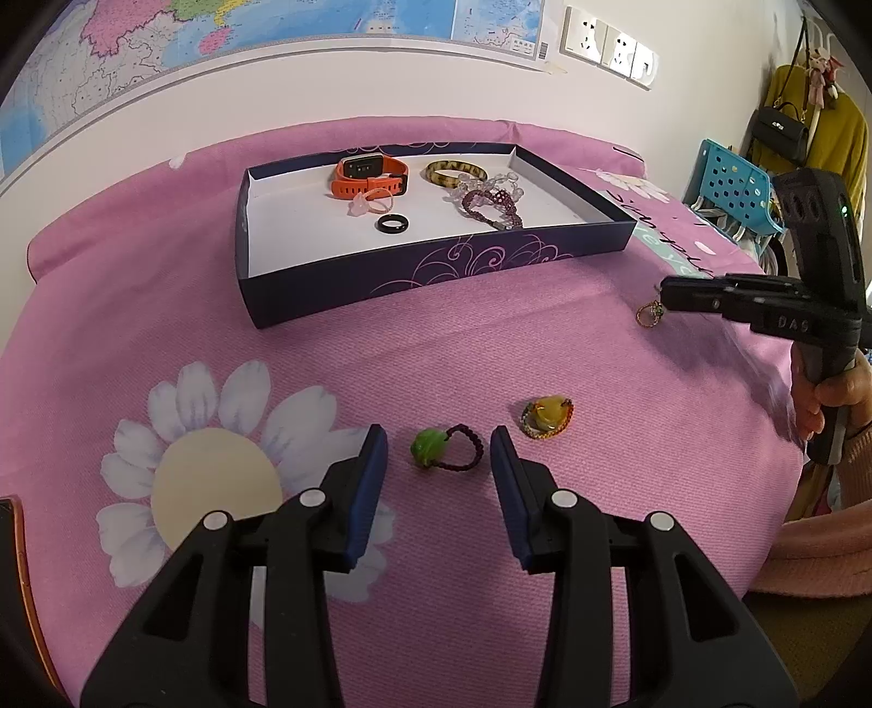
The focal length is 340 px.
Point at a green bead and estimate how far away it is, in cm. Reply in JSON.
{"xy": [428, 446], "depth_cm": 11.8}
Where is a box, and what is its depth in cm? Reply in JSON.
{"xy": [298, 239], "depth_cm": 20.8}
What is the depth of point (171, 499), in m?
0.094
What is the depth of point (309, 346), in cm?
15.4
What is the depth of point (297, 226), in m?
0.219
